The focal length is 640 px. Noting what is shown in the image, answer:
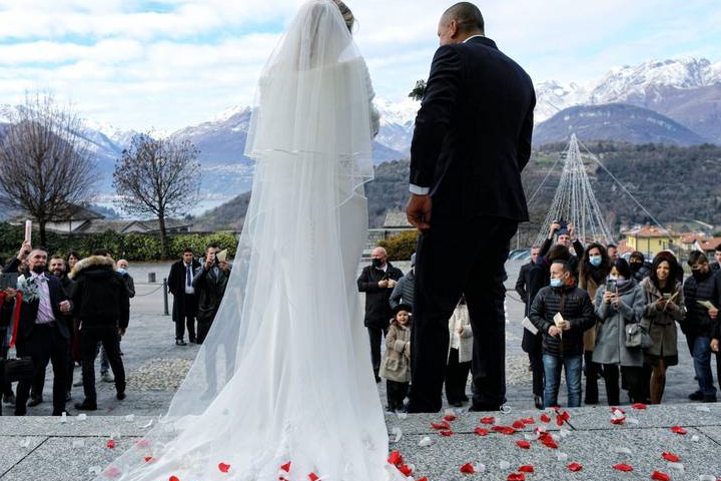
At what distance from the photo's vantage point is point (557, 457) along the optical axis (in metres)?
3.39

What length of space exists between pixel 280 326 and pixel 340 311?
34cm

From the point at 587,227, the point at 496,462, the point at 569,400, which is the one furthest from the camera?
the point at 587,227

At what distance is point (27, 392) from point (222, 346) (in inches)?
217

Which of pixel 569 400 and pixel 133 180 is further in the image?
pixel 133 180

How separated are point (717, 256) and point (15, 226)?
42.0 m

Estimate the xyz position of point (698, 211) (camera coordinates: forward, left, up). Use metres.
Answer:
(79.68, -41.35, 3.57)

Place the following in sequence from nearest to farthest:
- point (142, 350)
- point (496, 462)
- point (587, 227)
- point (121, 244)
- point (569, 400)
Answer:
point (496, 462) → point (569, 400) → point (142, 350) → point (121, 244) → point (587, 227)

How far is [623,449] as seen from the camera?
3493 millimetres

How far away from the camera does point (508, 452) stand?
3437 mm

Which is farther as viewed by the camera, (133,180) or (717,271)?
(133,180)

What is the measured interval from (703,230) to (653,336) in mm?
69772

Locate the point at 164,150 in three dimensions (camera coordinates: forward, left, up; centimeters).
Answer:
(4637, 1446, 663)

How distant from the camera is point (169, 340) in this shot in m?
15.3

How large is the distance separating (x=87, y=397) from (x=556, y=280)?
6520 millimetres

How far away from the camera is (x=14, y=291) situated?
760 centimetres

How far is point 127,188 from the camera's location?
4281 centimetres

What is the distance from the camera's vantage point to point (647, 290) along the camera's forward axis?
8471mm

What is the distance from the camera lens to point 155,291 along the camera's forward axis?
25131 mm

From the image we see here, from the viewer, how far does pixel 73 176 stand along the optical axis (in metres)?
41.3

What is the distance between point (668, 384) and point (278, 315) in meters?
9.38

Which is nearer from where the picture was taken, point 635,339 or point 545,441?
point 545,441

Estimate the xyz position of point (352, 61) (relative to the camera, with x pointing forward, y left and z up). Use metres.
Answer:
(3.61, 0.04, 1.02)
